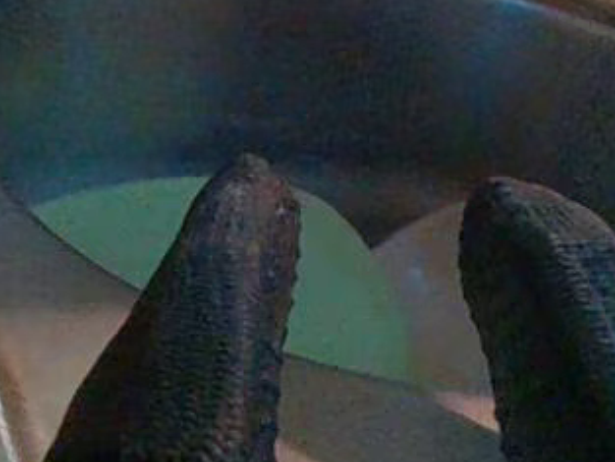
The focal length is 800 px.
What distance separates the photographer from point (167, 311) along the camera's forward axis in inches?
2.83

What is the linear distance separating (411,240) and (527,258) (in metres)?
0.40

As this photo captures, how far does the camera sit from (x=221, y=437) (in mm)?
63

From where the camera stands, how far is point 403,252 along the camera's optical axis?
1.573 ft

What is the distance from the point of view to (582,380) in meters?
0.07

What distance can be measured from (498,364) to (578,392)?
18mm

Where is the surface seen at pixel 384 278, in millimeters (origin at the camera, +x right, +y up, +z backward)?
(45, -27, -471)

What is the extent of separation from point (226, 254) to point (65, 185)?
1.361 feet

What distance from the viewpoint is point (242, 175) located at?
0.10 metres

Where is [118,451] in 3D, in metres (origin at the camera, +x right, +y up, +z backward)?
(-0.014, -0.017, -0.063)

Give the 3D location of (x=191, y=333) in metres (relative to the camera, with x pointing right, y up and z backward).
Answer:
(-0.010, -0.009, -0.069)

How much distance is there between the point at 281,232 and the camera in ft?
0.30

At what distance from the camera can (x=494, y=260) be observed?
9.0cm

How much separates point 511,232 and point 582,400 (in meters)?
0.03

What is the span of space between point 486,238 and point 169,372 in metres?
0.04

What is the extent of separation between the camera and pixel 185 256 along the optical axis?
78mm

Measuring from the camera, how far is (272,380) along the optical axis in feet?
0.23
